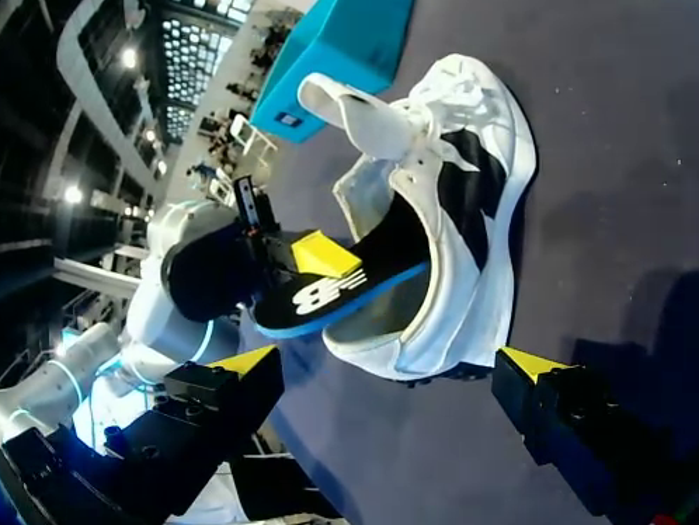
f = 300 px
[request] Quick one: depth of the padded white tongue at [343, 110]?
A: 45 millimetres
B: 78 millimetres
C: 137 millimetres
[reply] C
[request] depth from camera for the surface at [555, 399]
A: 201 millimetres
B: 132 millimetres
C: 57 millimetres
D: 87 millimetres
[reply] C
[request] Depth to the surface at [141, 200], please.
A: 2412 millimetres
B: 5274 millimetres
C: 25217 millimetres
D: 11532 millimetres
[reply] B
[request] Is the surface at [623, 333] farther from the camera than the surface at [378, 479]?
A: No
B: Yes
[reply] A
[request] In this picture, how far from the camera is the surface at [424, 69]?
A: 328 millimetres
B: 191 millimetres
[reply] A
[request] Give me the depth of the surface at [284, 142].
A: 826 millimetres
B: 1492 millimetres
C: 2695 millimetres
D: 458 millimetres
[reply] A
